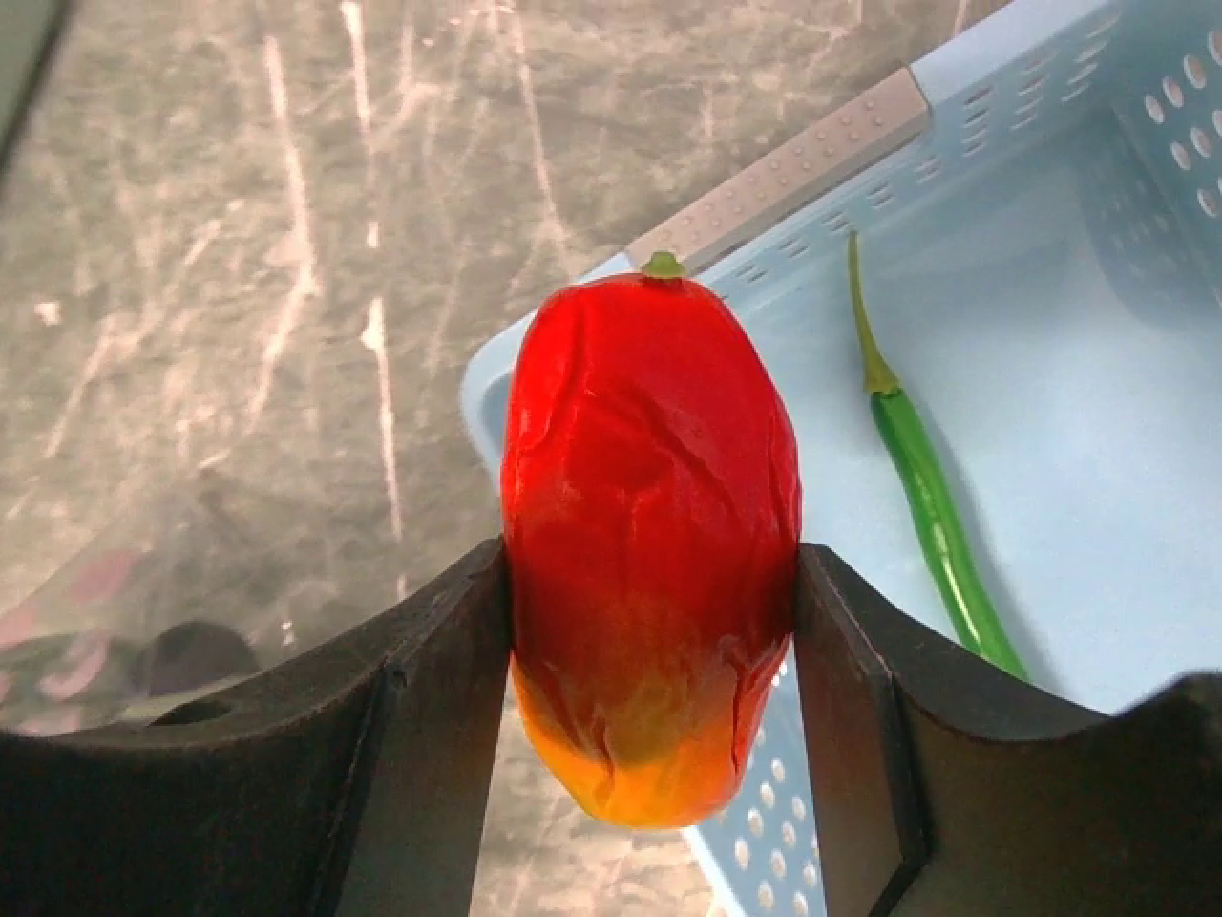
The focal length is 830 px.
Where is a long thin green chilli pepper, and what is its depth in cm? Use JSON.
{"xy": [948, 554], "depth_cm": 26.7}
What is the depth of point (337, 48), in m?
0.320
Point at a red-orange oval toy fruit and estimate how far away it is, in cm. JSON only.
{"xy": [650, 463], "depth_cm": 12.2}
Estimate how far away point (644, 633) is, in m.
0.126
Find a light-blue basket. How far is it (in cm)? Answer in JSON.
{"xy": [1161, 325], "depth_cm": 25.3}
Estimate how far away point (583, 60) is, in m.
0.294
